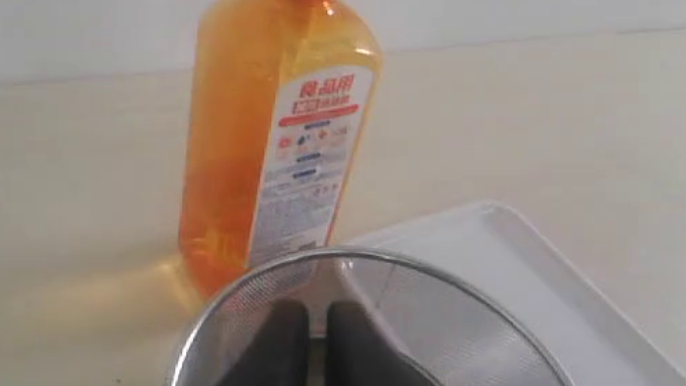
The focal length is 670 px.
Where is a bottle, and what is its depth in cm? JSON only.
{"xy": [286, 59], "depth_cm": 33.1}
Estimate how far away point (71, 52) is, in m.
0.584
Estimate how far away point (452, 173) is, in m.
0.621
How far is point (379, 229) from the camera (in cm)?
54.1
